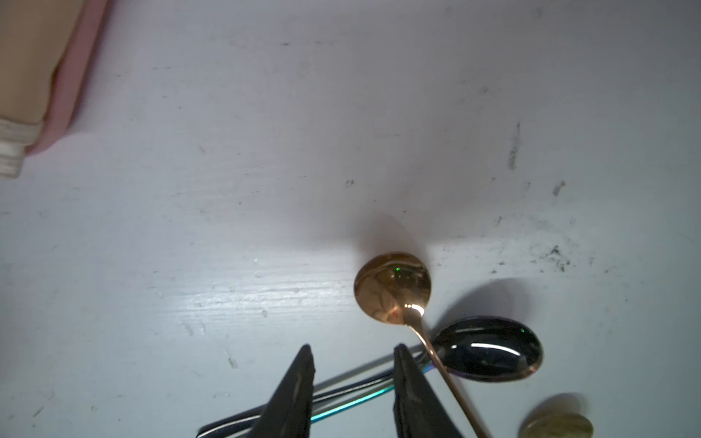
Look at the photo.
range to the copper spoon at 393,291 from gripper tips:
4 centimeters
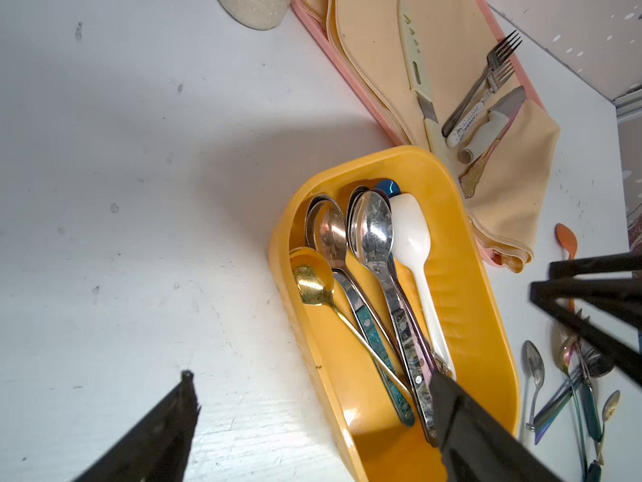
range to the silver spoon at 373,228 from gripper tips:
15 centimeters
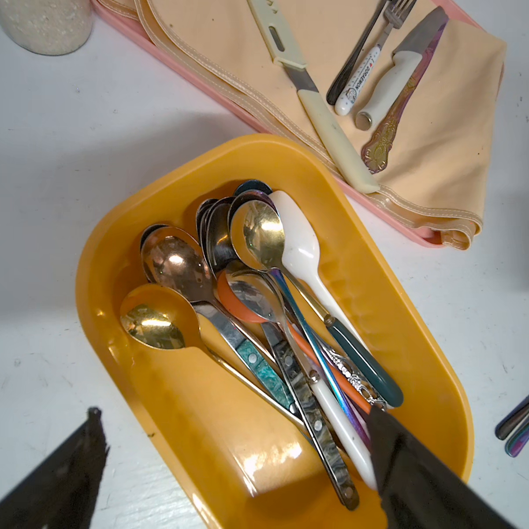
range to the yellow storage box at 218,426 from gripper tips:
13 centimeters
